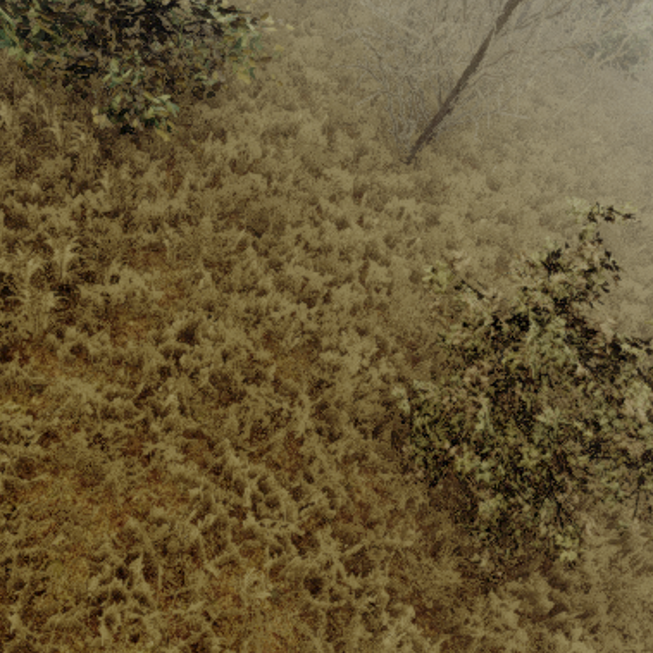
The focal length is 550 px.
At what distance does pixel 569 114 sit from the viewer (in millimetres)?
12724

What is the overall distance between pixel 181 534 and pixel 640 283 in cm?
855

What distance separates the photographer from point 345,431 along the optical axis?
239 inches

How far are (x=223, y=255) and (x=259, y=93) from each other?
379cm

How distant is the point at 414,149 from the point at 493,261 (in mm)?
2399

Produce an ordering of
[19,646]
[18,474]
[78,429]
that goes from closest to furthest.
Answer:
[19,646], [18,474], [78,429]

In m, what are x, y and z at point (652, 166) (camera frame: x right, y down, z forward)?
(7.89, -3.91, 12.68)

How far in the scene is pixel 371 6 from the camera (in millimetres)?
8362

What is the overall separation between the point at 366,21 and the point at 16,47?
8413 millimetres

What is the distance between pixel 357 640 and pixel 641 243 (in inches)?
356

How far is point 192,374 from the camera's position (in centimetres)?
608

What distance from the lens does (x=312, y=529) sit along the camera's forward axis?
570cm

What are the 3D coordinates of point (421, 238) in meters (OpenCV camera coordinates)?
(1.48, -1.41, 8.41)

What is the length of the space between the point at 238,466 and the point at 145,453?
0.86m

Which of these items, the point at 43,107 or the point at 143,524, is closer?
the point at 143,524

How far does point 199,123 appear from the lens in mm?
7853

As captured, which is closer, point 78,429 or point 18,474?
point 18,474

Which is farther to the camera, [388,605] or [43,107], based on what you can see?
[43,107]

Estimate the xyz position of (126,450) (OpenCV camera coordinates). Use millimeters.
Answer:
(-1885, 1121, 5528)

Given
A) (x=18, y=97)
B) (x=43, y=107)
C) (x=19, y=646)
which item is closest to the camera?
(x=19, y=646)

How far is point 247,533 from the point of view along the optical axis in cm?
545

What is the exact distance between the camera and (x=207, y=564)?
16.4 feet

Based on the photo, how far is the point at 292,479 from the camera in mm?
5902
